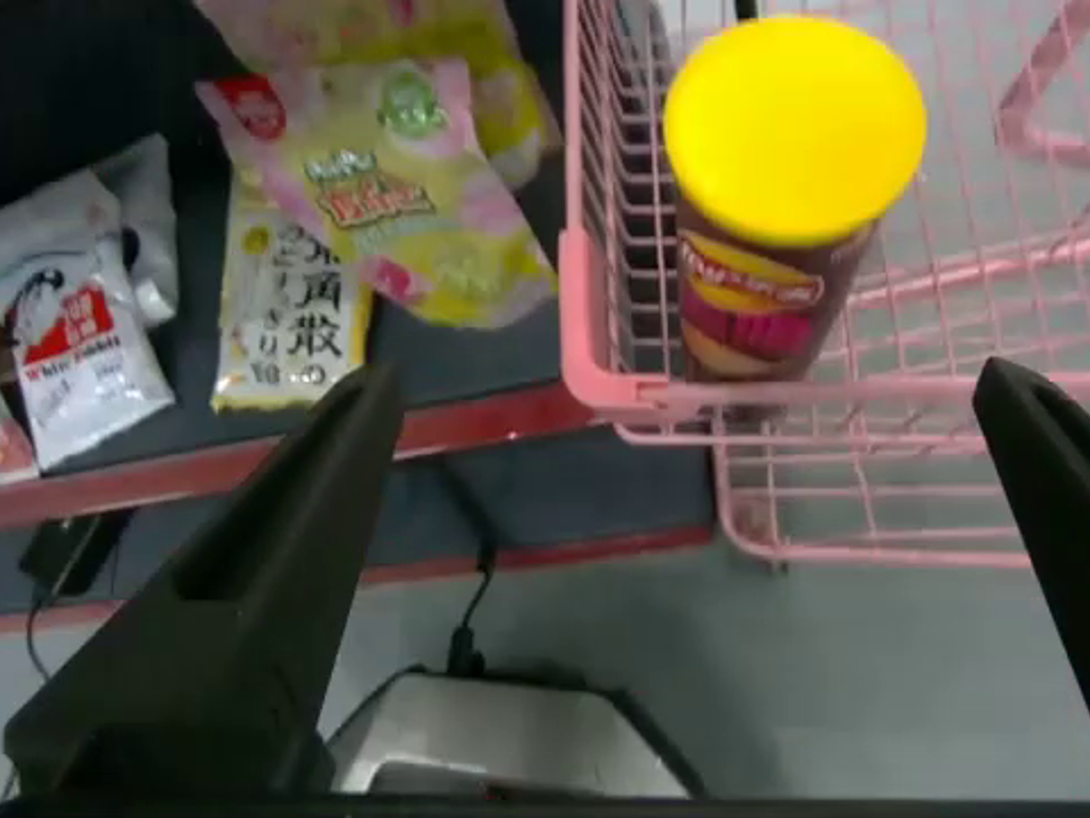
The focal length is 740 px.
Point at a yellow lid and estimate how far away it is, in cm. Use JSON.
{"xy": [795, 101], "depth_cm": 18.8}
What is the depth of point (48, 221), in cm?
62.3
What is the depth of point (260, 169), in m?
0.447
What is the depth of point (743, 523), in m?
0.886
